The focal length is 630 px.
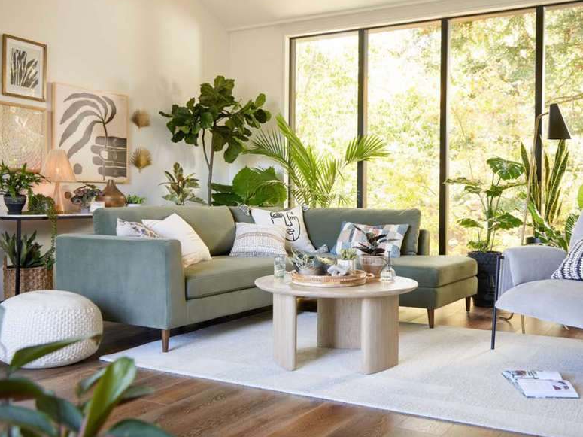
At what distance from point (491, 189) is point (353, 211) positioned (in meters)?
1.20

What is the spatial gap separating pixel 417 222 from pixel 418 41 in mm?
2449

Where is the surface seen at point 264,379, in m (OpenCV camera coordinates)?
(-0.13, 0.76, 2.96)

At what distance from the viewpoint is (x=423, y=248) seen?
4864mm

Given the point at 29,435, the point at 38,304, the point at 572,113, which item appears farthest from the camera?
the point at 572,113

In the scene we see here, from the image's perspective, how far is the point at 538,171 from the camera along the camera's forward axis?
5.68 meters

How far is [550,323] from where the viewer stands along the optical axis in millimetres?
4446

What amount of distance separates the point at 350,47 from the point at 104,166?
9.57ft

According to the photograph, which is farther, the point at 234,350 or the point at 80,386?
the point at 234,350

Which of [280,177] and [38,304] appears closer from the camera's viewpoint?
[38,304]

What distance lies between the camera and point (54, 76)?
535 centimetres

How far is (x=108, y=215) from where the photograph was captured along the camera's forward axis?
4.05 m

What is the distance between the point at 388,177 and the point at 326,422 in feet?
14.4

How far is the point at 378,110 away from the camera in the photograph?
21.7 ft

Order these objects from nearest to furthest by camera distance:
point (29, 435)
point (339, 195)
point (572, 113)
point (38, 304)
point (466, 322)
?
point (29, 435) → point (38, 304) → point (466, 322) → point (572, 113) → point (339, 195)

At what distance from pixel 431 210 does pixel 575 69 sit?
185 centimetres

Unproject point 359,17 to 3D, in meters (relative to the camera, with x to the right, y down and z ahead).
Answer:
(0.71, -2.11, 6.55)

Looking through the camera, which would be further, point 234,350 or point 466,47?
point 466,47

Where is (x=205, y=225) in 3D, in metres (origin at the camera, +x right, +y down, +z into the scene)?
(-0.64, 0.05, 4.69)

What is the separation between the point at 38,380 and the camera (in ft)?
9.57

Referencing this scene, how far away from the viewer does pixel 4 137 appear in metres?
4.94

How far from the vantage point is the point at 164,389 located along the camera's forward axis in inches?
111

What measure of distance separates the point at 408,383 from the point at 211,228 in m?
2.28
